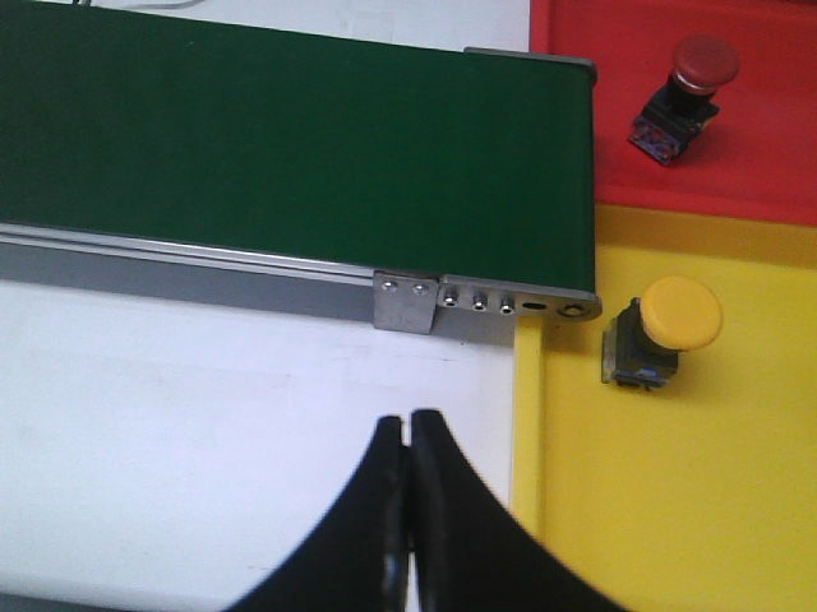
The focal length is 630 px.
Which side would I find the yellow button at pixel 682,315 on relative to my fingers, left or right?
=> Right.
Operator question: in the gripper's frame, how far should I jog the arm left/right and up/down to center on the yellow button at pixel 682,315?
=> 13 centimeters right, then 4 centimeters down.
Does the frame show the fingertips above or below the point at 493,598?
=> Above.
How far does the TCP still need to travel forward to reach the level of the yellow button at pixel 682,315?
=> Approximately 18 centimeters.
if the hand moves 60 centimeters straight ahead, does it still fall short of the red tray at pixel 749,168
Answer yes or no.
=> No.
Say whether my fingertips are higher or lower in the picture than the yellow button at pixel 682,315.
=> Lower.
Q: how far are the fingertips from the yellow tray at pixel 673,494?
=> Approximately 27 centimeters.
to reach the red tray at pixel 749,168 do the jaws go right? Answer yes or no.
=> Yes.
